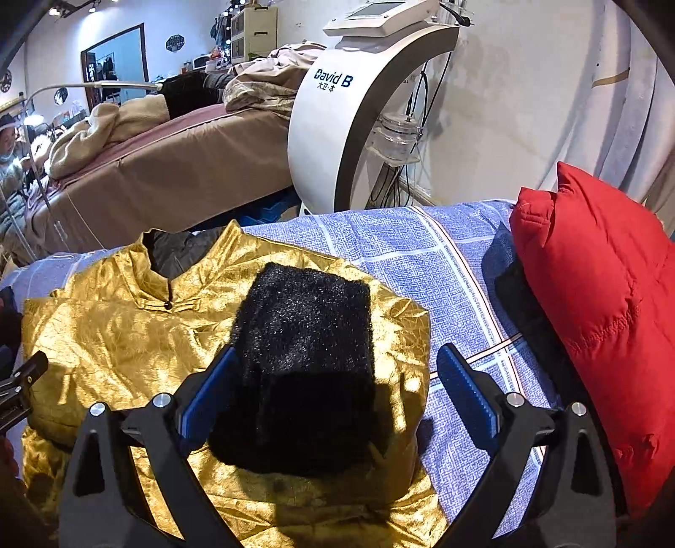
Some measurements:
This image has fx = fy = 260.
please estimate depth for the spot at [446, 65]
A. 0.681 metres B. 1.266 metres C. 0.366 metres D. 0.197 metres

A

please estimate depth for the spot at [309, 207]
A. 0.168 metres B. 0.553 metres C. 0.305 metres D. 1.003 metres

D

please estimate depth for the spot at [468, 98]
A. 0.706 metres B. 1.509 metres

A

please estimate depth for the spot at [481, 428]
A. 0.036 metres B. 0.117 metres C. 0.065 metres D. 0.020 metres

C

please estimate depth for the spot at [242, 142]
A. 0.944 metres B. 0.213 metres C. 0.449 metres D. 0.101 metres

A

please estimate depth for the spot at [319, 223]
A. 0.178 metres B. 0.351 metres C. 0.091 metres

B

